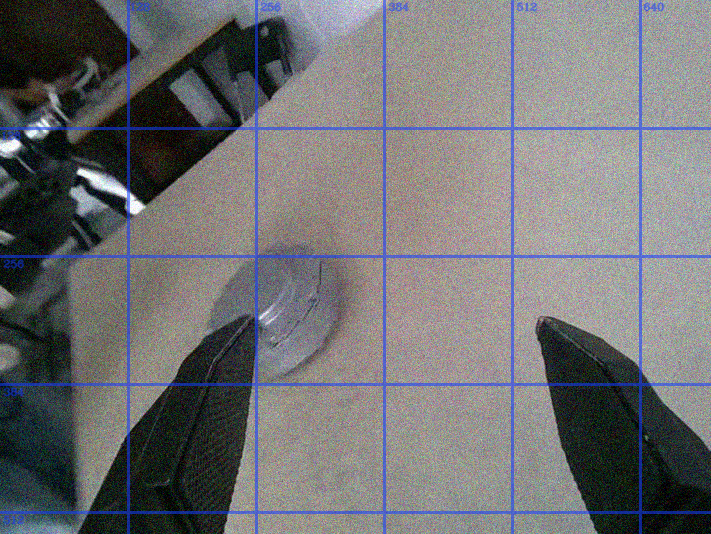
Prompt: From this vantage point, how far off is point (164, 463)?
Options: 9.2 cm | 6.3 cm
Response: 6.3 cm

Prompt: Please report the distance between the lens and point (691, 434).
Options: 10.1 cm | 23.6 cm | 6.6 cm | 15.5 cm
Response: 6.6 cm

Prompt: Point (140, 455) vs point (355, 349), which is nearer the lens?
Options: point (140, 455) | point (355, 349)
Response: point (140, 455)

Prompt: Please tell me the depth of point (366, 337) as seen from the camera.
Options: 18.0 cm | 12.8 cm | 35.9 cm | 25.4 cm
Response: 25.4 cm

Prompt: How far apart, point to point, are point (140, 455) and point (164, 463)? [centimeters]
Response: 0.5 cm.

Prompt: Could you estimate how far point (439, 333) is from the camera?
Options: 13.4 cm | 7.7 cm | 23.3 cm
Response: 23.3 cm

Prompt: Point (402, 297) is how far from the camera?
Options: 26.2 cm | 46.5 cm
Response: 26.2 cm

